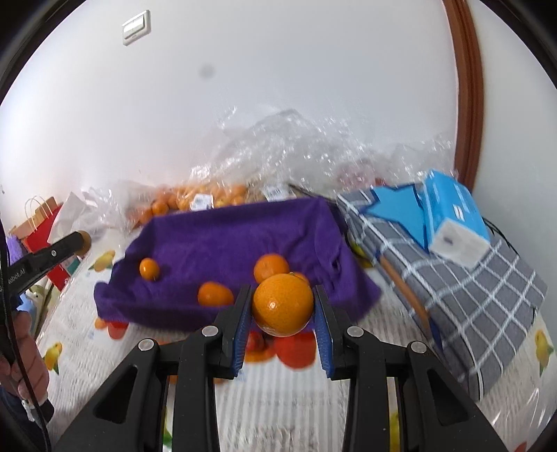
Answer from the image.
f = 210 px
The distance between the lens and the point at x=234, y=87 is 37.2 cm.
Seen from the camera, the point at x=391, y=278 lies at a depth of 22.3 cm.
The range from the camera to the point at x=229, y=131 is 42.8 cm.
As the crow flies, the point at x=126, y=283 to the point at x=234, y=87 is 43.0 cm.
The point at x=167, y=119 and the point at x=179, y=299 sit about 42.3 cm from each other.
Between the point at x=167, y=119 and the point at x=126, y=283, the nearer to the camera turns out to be the point at x=126, y=283.
